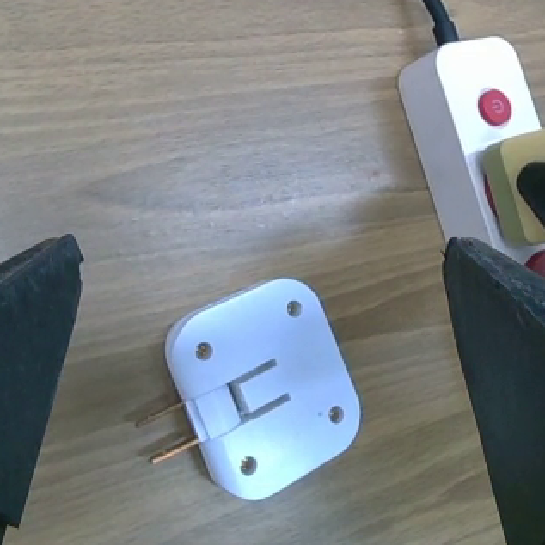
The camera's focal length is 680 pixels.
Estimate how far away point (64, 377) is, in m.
0.217
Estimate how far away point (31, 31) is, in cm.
23.7
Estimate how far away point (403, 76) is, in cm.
29.3
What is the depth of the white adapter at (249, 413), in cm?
22.2
